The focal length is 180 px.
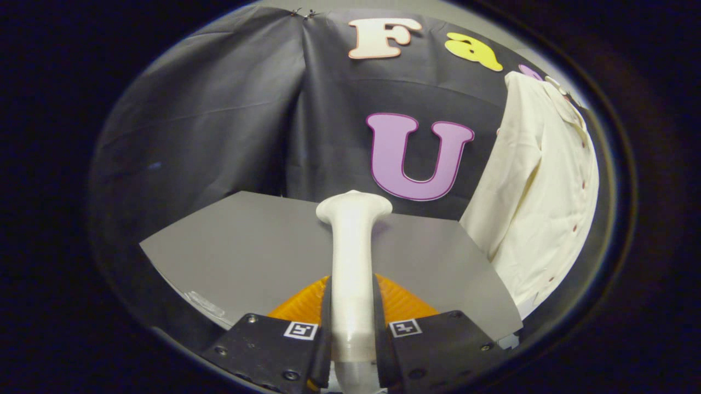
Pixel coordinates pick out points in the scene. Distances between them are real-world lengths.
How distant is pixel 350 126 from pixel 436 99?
0.297 m

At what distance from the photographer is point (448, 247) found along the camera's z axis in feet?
0.831

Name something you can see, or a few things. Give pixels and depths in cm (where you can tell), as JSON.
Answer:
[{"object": "cream shirt", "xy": [542, 186]}, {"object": "grey table", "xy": [246, 246], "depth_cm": 20.4}, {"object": "garment steamer", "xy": [353, 251]}]

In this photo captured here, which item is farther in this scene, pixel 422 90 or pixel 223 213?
pixel 422 90

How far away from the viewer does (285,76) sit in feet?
1.200

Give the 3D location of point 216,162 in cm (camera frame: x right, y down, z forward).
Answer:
(-33.7, -11.7, 33.2)

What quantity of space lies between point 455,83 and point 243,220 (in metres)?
0.701

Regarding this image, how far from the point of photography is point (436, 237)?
28.0 centimetres

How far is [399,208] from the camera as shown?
1.983ft

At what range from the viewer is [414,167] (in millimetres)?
532

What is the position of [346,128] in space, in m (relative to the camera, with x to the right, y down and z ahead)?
(-0.025, -0.279, 0.530)

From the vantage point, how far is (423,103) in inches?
17.01

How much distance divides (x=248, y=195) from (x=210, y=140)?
19.3cm

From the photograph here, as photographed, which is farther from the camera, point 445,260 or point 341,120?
point 341,120

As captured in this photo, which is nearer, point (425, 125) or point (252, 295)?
point (252, 295)

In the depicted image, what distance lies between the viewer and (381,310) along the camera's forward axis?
8.9 centimetres

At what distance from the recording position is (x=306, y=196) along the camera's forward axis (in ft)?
1.894

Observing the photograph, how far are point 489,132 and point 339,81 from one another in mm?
519
